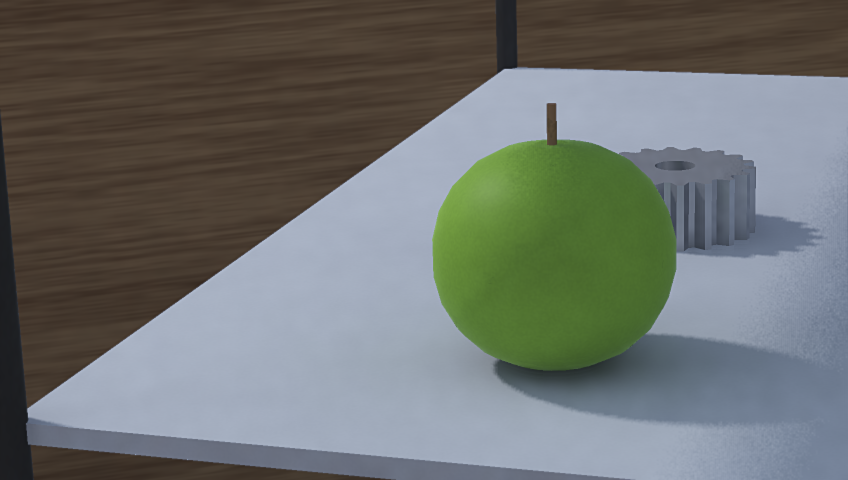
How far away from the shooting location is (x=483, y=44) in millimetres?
1078

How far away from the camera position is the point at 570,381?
1.646ft

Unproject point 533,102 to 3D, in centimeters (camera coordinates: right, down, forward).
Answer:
(4.4, -5.5, 81.6)

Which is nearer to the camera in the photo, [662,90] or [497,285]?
[497,285]

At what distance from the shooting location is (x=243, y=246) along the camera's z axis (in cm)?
106.6

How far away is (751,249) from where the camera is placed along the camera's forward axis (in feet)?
1.991

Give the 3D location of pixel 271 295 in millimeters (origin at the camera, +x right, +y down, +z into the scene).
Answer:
(-43, 16, 578)

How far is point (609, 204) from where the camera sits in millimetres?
484

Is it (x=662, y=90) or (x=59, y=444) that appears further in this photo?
(x=662, y=90)

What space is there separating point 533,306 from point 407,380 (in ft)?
0.140

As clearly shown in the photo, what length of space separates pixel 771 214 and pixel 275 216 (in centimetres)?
46.3

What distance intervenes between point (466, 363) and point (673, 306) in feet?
0.232

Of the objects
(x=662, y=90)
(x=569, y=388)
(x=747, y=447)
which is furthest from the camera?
(x=662, y=90)

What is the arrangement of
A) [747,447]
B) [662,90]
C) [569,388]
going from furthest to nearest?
[662,90] > [569,388] > [747,447]

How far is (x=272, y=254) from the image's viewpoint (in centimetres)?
61.8

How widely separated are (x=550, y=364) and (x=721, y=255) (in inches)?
4.84

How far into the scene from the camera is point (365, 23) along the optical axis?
105.5 cm

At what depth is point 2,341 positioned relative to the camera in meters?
0.477

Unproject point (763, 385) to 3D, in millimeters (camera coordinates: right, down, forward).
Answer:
(82, 35, 495)

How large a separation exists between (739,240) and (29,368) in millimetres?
528

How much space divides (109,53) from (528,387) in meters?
0.567

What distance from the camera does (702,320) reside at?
0.544 meters

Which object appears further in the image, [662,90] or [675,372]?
[662,90]
